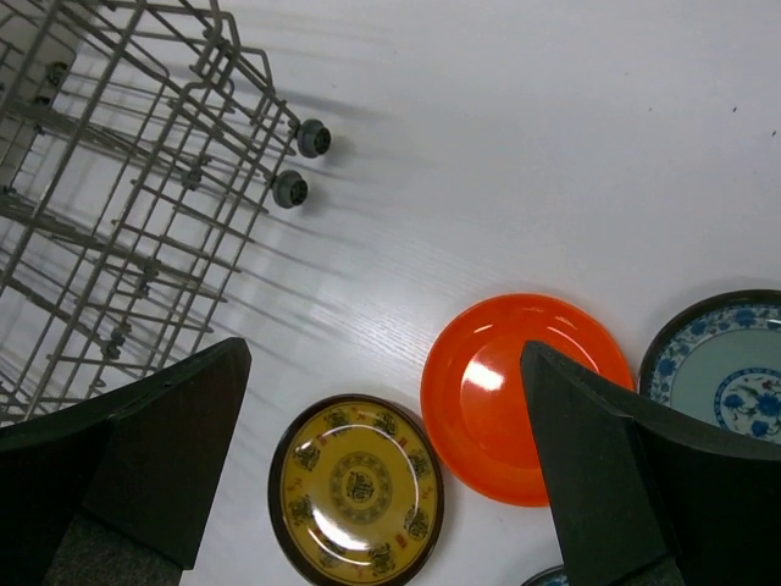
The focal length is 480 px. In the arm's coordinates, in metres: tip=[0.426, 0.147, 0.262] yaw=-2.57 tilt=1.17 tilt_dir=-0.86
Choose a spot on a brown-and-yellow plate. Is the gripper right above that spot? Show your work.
Brown-and-yellow plate: at (356, 503)
Where the gripper would land: (497, 396)
Gap right in the image ≈ -0.117 m
Gap up in the image ≈ -0.082 m
Image right, in the arm's axes = (cos(yaw), sin(yaw)) = (cos(-2.57), sin(-2.57)) = (-0.841, -0.541)
Image up, in the arm's axes = (-sin(yaw), cos(yaw)) = (0.541, -0.841)
Move = gap right × image right + gap up × image up = -0.117 × (-0.841, -0.541) + (-0.082) × (0.541, -0.841) = (0.054, 0.132) m
New position = tip + move = (0.426, 0.147) + (0.054, 0.132) = (0.480, 0.279) m
Length of the move = √(0.054² + 0.132²) = 0.143 m
Lined up (within 0.02 m)? 0.143 ≥ 0.02, so no
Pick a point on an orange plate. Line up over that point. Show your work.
Orange plate: at (476, 418)
Where the gripper would land: (497, 396)
Gap right in the image ≈ -0.017 m
Gap up in the image ≈ -0.015 m
Image right, in the arm's axes = (cos(yaw), sin(yaw)) = (cos(-2.57), sin(-2.57)) = (-0.841, -0.541)
Image up, in the arm's axes = (-sin(yaw), cos(yaw)) = (0.541, -0.841)
Move = gap right × image right + gap up × image up = -0.017 × (-0.841, -0.541) + (-0.015) × (0.541, -0.841) = (0.006, 0.022) m
New position = tip + move = (0.426, 0.147) + (0.006, 0.022) = (0.432, 0.169) m
Length of the move = √(0.006² + 0.022²) = 0.023 m
Lined up already (within 0.02 m)? 0.023 ≥ 0.02, so no
